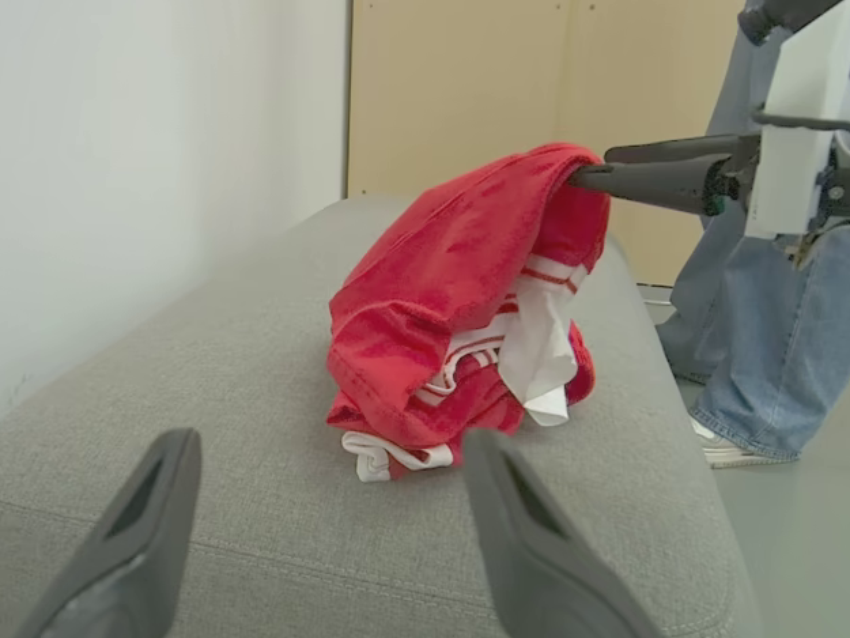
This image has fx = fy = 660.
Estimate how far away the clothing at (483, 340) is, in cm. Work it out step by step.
True span ≈ 17.0 cm
Edges: (424, 193), (518, 426)
Span in the image = √((518 - 424)² + (426 - 193)²) = 251 px
Distance = focal length · true span / span in the image = 660 · 17.0 / 251 = 44.7 cm
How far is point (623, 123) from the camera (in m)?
1.943
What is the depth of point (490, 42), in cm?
191.5
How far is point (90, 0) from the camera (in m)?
0.866
